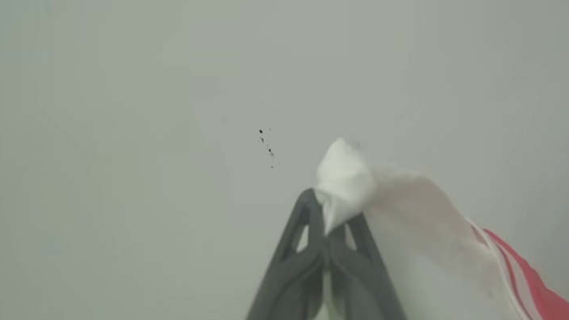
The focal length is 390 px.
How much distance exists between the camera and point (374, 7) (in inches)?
17.67

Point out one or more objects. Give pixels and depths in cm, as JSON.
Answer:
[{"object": "pale backdrop", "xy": [31, 57], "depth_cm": 42.1}]

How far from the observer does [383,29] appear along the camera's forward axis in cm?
45.4

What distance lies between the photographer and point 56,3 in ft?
1.379

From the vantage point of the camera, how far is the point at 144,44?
43.0cm

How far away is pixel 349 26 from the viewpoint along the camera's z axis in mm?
447

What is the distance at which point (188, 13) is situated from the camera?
0.430 meters

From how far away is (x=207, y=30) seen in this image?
0.433 m
